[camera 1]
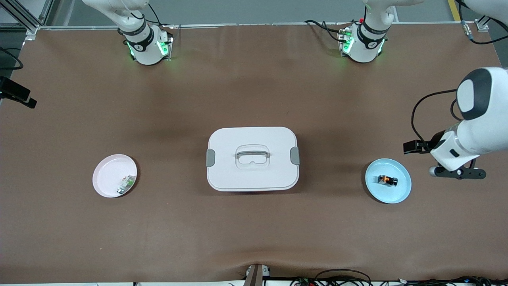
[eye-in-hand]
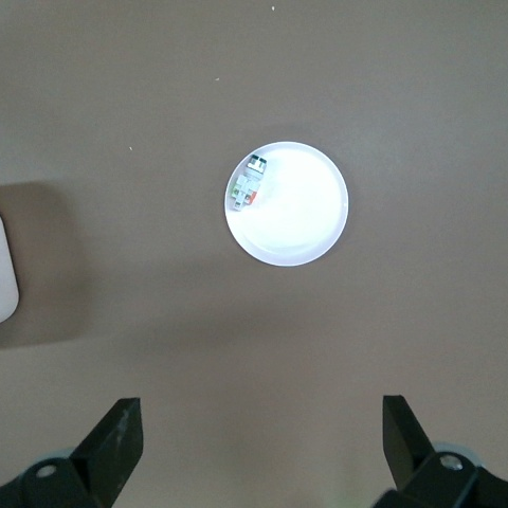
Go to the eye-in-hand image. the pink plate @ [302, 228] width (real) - 7.3in.
